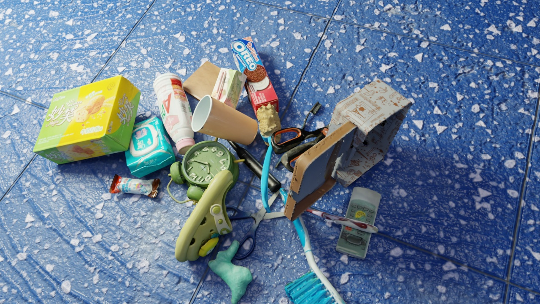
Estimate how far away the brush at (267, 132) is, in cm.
77.7
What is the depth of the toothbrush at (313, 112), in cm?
84.4
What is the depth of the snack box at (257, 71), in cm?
90.5
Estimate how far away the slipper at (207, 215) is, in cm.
71.8
